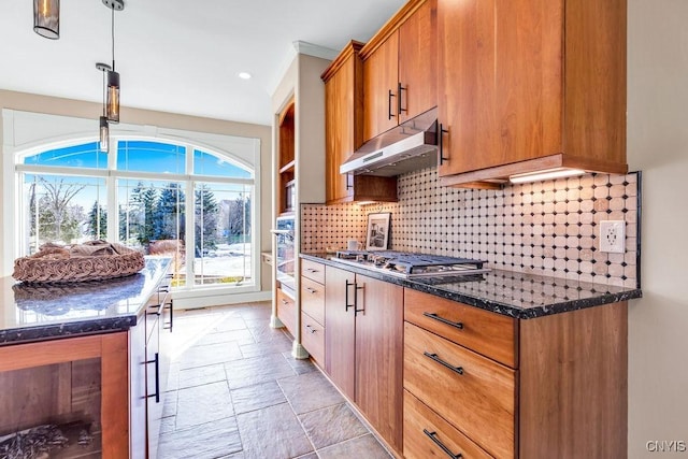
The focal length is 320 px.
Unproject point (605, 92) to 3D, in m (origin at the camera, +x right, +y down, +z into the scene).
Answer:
(0.93, -0.49, 1.14)

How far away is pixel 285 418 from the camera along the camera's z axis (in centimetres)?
192

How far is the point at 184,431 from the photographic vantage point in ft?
5.92

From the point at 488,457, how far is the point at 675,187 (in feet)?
3.52

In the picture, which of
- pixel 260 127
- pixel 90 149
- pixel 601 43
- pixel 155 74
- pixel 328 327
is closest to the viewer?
pixel 601 43

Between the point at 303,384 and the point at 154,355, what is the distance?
4.14 feet

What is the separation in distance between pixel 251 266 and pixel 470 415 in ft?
13.9

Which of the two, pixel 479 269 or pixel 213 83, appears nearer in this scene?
pixel 479 269

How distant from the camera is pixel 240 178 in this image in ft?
15.7

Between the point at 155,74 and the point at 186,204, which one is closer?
the point at 155,74

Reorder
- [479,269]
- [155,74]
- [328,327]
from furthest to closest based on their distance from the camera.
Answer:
[155,74]
[328,327]
[479,269]

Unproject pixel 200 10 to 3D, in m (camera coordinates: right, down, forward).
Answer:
(-1.03, -1.57, 2.29)

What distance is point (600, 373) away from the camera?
1089 mm

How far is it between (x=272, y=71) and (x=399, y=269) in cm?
265

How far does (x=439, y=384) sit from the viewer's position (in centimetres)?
121

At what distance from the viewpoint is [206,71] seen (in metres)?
3.19

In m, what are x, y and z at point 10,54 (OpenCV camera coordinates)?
(-2.97, -1.56, 2.85)

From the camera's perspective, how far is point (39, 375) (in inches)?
42.6

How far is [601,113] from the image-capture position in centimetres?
113

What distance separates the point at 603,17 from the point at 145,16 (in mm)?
2794

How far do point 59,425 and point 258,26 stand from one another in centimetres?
267

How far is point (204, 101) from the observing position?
397cm
